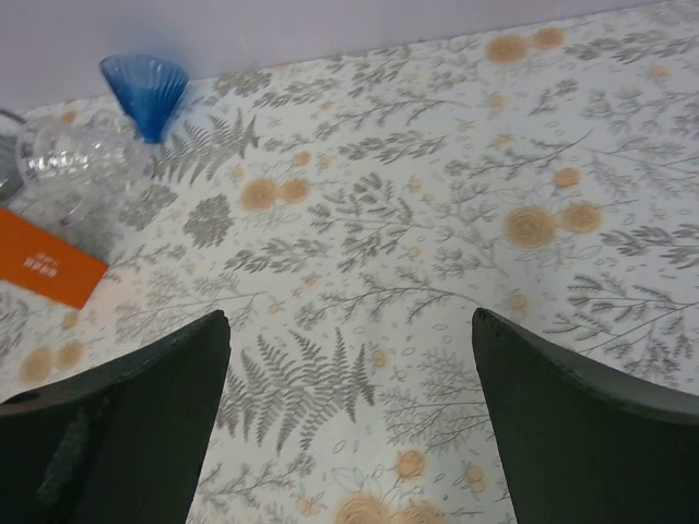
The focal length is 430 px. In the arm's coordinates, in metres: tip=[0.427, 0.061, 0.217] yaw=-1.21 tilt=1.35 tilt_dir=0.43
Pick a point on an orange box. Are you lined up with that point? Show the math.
Orange box: at (37, 261)
Spot straight below the gripper: (424, 408)
Error right in the image ~ -0.334 m
Error up in the image ~ 0.130 m
Image right, in the arm's axes = (cos(yaw), sin(yaw)) = (cos(-1.21), sin(-1.21)) = (0.353, -0.936)
Image up, in the arm's axes = (-sin(yaw), cos(yaw)) = (0.936, 0.353)
Move = error right * image right + error up * image up = -0.334 * (0.353, -0.936) + 0.130 * (0.936, 0.353) = (0.004, 0.359) m
Target = tip + move = (0.427, 0.061) + (0.004, 0.359) = (0.431, 0.420) m
Distance to move = sqrt(0.004**2 + 0.359**2) = 0.359 m
Lined up (within 0.02 m)? 0.359 >= 0.02, so no
